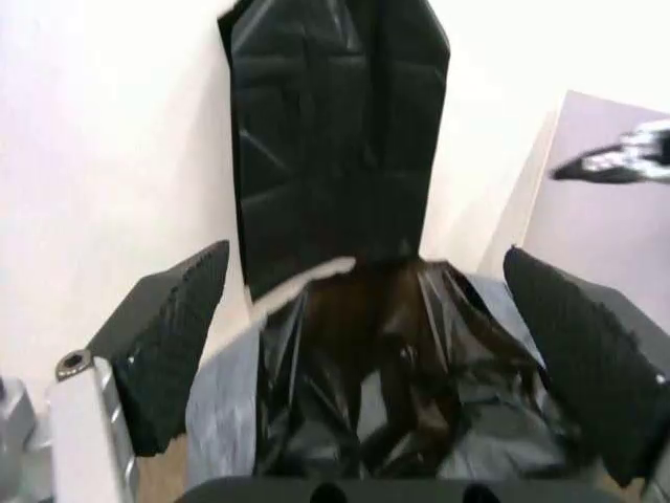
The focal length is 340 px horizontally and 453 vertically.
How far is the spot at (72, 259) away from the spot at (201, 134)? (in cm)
19.2 cm.

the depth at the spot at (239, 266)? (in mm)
503 mm.

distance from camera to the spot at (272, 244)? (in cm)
46.8 cm.

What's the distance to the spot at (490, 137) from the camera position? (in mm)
629 mm.

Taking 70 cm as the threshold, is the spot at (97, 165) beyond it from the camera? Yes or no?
No.

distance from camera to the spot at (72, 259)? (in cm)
40.4 cm.

